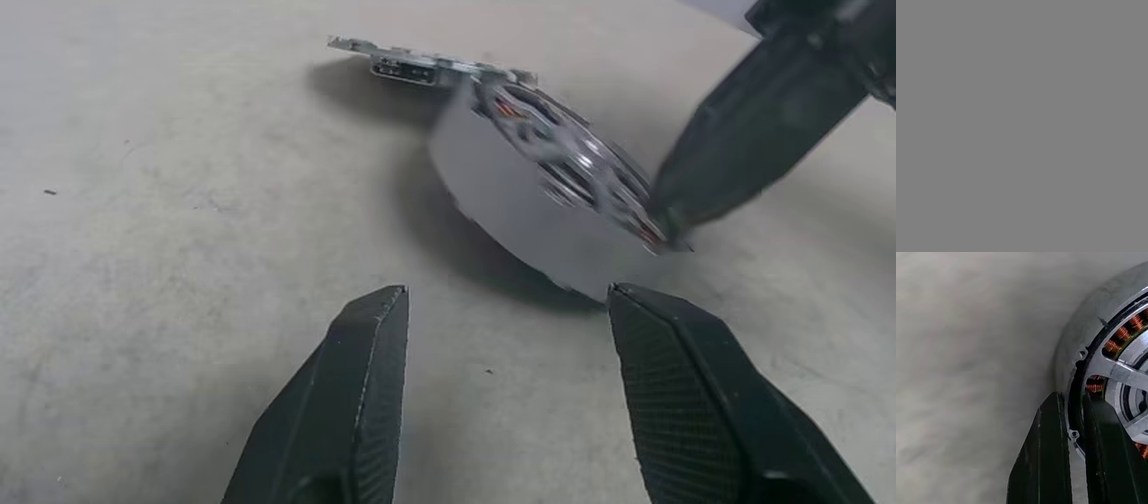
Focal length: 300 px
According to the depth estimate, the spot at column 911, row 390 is 10 cm from the camera.
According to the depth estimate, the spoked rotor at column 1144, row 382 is 10 cm from the camera.
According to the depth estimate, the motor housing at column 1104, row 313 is 9 cm from the camera.
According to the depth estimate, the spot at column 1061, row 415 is 8 cm from the camera.
